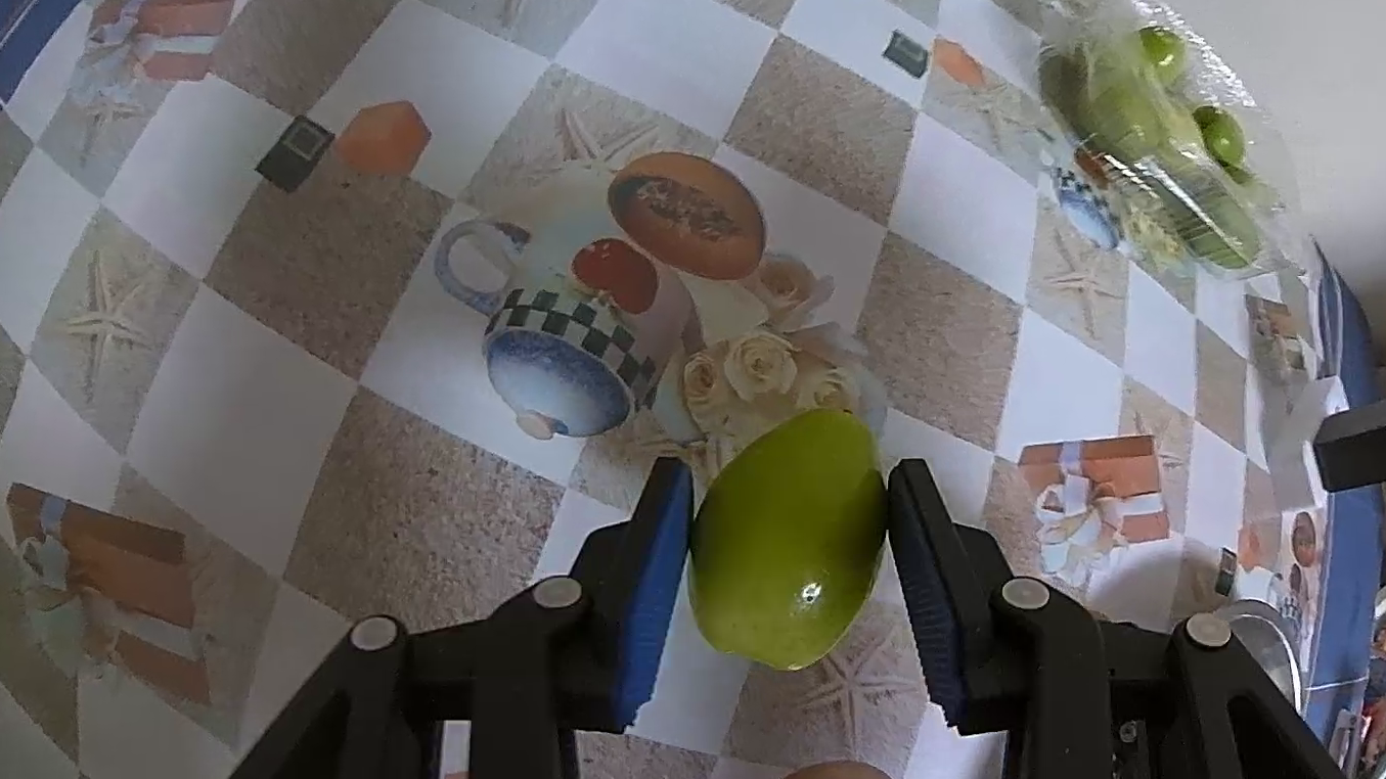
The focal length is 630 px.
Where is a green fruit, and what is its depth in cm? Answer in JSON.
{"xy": [791, 523], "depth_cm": 10.3}
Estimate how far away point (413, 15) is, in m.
0.176
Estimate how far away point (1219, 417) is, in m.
0.278
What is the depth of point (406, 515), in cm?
13.7
